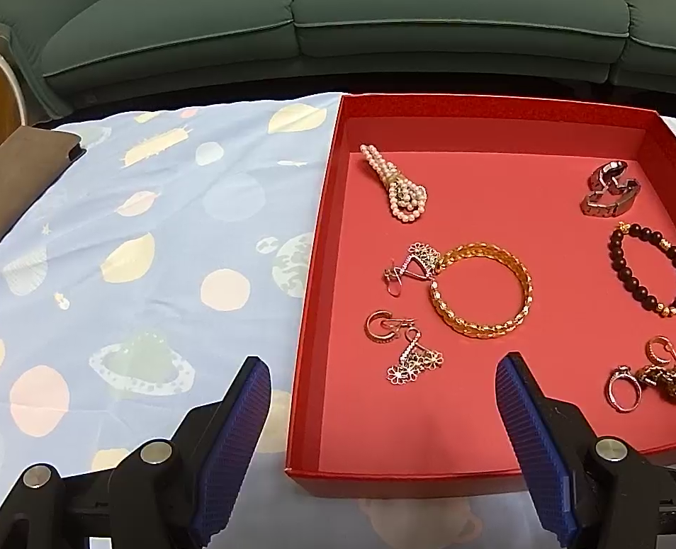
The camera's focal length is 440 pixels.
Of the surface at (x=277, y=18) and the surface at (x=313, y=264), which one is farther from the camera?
The surface at (x=277, y=18)
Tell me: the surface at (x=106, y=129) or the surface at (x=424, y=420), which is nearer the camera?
The surface at (x=424, y=420)
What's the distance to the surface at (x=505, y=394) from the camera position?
10.2 centimetres
